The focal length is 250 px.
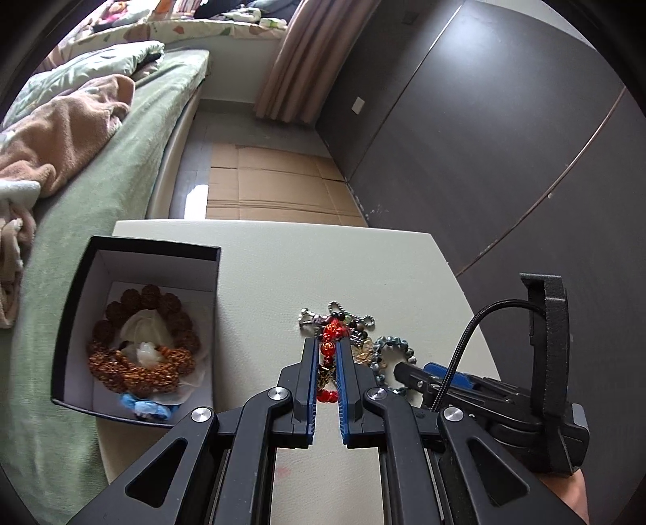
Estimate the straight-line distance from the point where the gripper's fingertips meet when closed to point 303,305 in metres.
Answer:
0.10

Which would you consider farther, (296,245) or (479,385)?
(296,245)

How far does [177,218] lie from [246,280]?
712 mm

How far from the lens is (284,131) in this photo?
4.399 ft

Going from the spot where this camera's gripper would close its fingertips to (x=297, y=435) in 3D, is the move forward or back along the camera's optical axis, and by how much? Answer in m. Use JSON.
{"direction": "back", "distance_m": 0.066}

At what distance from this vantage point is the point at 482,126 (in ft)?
1.77

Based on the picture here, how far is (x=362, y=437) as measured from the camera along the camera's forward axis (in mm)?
64

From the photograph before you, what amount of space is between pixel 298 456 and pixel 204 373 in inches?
3.65

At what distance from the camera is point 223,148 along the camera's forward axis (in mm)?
1038

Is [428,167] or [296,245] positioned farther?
[428,167]

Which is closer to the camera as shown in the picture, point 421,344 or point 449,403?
point 449,403

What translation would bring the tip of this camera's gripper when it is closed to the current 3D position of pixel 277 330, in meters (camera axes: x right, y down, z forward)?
(-0.040, 0.007, 0.074)

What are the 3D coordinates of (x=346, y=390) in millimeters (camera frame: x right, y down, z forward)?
(8, 39, 82)

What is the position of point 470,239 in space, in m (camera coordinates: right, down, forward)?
(0.437, -0.124, 0.651)

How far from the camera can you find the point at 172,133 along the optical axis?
56.1 centimetres

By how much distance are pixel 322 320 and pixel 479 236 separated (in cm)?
63.1

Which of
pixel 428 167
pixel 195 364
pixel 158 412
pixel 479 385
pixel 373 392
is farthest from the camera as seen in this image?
pixel 428 167

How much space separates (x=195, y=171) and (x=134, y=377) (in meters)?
1.04

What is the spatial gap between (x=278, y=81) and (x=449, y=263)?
131.5 cm

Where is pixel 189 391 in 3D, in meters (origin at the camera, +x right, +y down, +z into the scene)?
(-0.088, 0.072, 0.132)

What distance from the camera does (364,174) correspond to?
1093 millimetres

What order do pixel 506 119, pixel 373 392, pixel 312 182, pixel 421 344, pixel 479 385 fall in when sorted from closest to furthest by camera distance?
1. pixel 373 392
2. pixel 479 385
3. pixel 421 344
4. pixel 506 119
5. pixel 312 182

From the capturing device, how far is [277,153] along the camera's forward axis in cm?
116.9

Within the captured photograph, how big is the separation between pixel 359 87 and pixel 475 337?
4.482 feet

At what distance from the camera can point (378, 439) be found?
0.06m

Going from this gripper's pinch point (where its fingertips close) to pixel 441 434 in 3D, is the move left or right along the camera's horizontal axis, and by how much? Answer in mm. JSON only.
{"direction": "right", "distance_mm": 35}

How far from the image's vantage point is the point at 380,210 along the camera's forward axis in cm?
101.6
